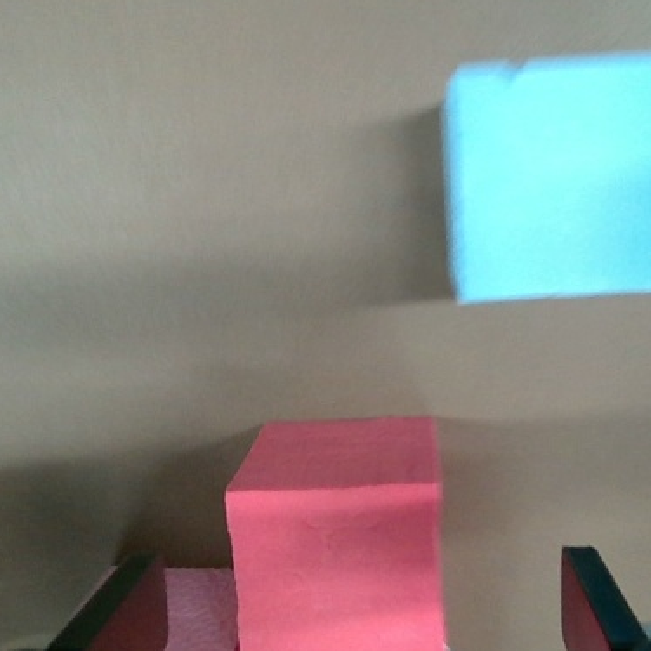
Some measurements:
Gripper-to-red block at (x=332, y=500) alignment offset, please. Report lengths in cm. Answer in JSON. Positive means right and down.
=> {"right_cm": -1.0, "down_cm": -0.7}
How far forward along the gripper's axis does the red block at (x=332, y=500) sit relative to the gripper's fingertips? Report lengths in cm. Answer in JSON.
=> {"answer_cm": 2.2}
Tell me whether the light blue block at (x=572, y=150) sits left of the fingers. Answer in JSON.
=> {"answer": false}
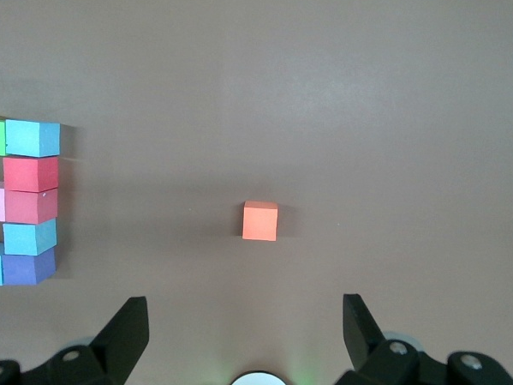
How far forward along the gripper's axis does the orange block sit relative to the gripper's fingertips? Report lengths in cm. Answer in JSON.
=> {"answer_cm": 43.7}
